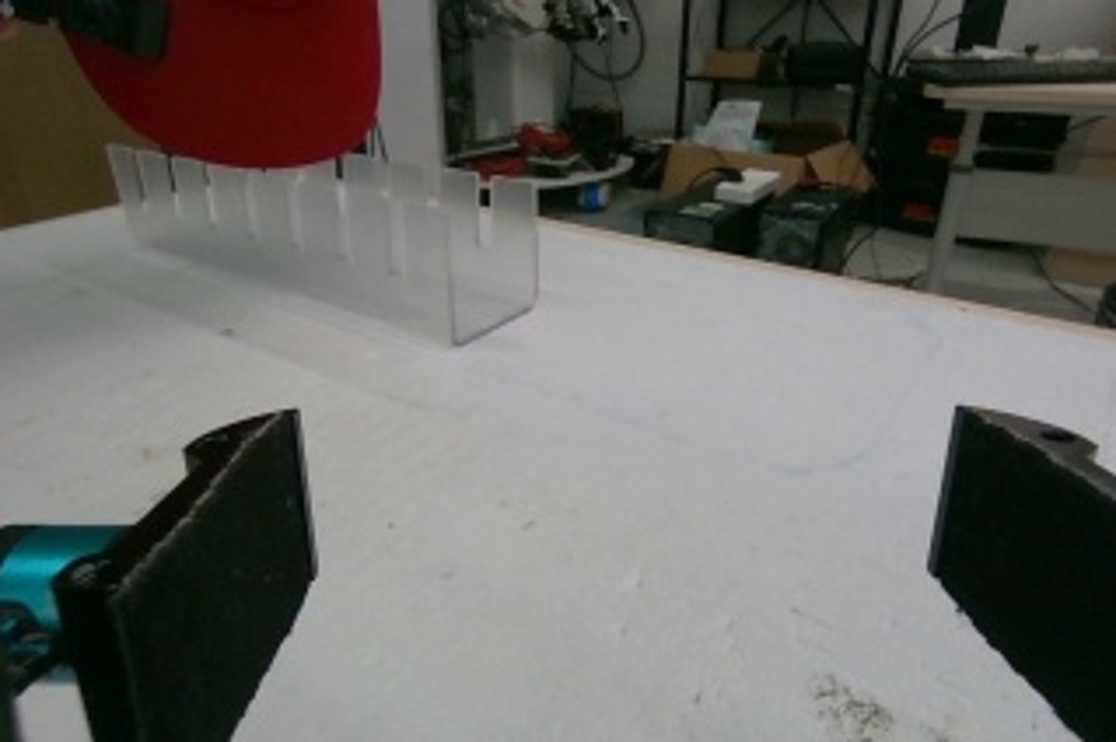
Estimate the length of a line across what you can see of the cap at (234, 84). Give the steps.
True span ~ 12.8 cm
Opposite edges: (96, 84), (379, 84)
Span in pixels = 379 - 96 = 283 px
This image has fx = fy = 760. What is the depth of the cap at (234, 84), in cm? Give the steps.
Depth = focal length * true span / span in pixels = 760 * 12.8 / 283 = 34.4 cm
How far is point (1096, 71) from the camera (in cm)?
126.9
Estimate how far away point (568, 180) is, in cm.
292.7
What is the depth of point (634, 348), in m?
0.361
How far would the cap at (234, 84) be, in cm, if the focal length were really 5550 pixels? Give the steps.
Depth = focal length * true span / span in pixels = 5550 * 12.8 / 283 = 251.0 cm
